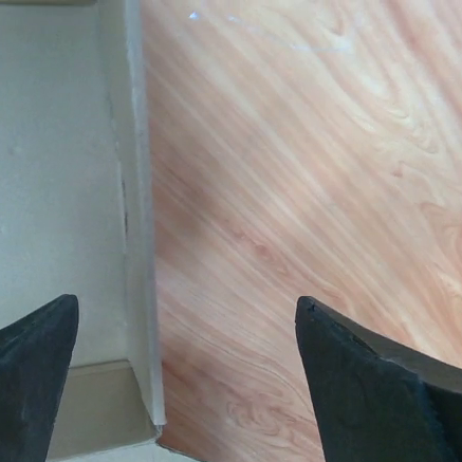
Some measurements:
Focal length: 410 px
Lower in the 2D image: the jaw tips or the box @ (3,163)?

the jaw tips

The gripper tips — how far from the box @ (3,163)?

approx. 10.9 cm

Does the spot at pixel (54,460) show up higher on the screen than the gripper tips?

no

